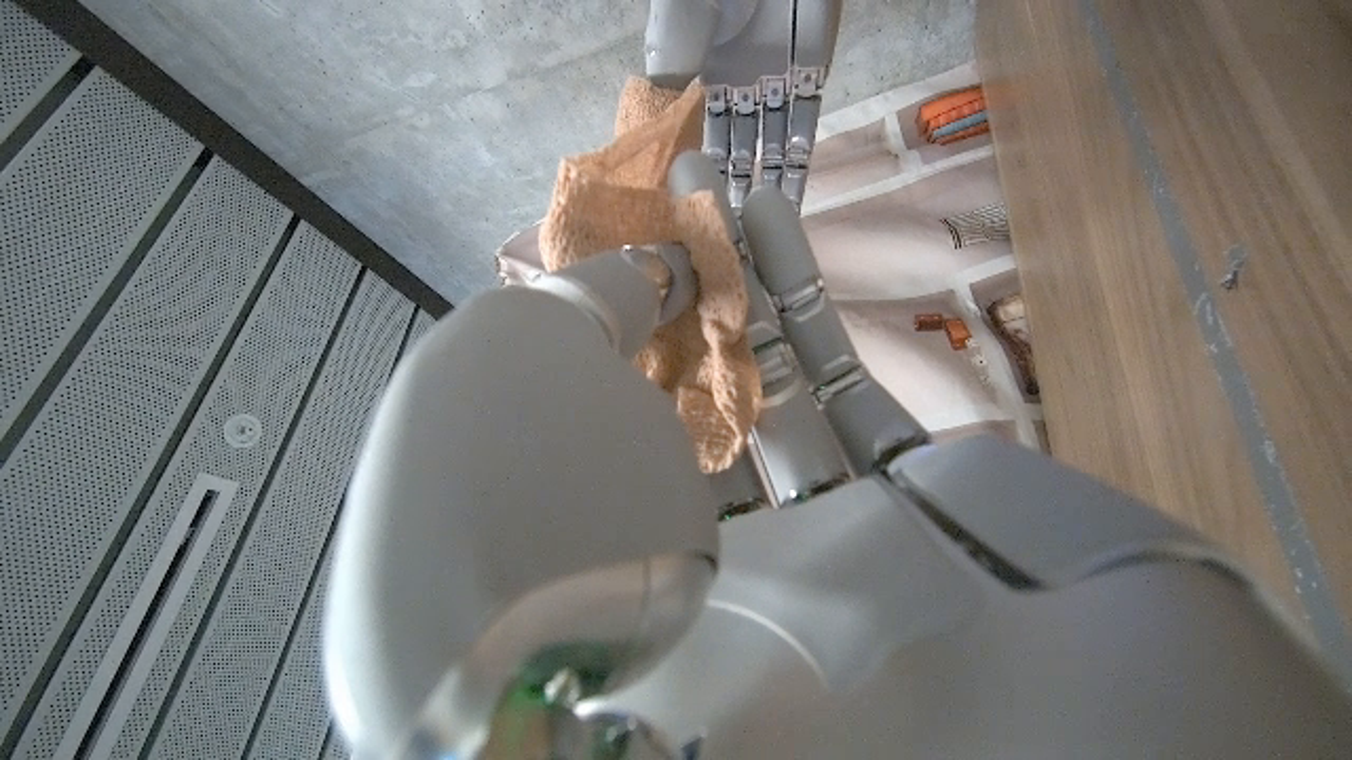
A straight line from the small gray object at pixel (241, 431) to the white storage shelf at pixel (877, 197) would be 1425 mm long.
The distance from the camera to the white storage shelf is 711 mm.
